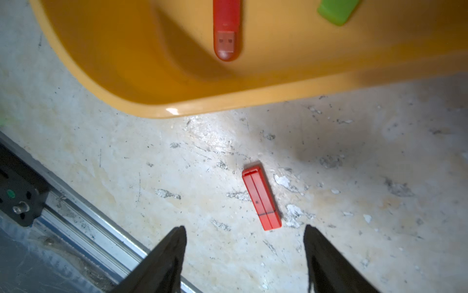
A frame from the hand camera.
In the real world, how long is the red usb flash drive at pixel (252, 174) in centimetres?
I make the red usb flash drive at pixel (252, 174) about 5.5 cm.
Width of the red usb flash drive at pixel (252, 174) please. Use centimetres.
1.7 cm, roughly.
